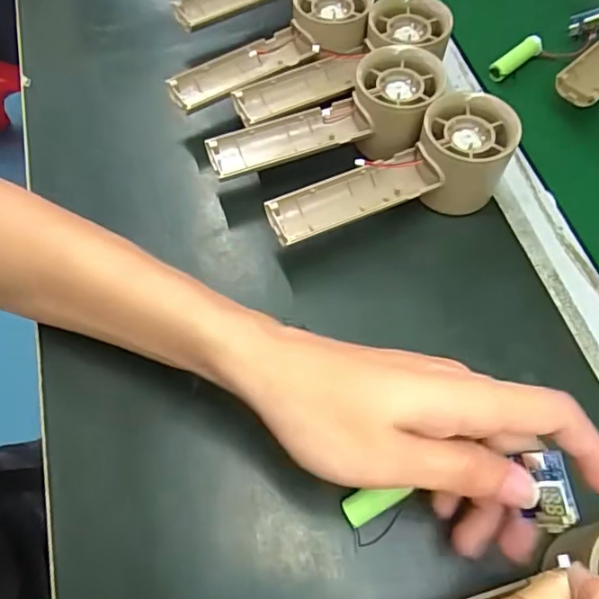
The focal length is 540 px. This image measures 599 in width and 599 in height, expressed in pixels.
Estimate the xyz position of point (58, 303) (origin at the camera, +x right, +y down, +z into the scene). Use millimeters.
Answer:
(-121, 2, 271)

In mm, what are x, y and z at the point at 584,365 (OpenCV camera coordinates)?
(163, 38, 309)

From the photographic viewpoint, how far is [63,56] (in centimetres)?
43.7

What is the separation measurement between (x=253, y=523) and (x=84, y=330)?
0.428 ft

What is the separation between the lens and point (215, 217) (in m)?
0.361

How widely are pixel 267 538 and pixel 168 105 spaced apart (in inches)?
12.03

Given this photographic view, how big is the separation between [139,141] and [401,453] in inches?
12.13

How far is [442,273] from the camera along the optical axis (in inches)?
13.10

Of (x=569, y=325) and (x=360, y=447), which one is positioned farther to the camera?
(x=569, y=325)

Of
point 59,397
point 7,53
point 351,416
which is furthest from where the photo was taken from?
point 7,53

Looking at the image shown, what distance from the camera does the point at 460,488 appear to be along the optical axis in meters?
0.204

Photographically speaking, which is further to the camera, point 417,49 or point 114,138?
point 114,138

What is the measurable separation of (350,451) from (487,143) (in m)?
0.222

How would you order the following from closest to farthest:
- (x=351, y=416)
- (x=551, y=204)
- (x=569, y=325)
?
(x=351, y=416), (x=569, y=325), (x=551, y=204)

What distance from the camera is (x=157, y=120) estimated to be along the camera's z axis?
0.405m

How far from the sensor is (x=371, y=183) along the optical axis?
0.344 meters

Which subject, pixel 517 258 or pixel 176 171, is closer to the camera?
pixel 517 258

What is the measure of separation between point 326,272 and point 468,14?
1.308 metres

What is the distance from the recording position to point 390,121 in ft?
1.122

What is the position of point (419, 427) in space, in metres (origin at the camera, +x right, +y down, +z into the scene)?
(0.044, 0.047, 0.200)

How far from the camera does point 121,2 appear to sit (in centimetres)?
47.5

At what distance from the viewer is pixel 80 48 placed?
442 mm

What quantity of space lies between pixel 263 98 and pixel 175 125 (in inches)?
2.81
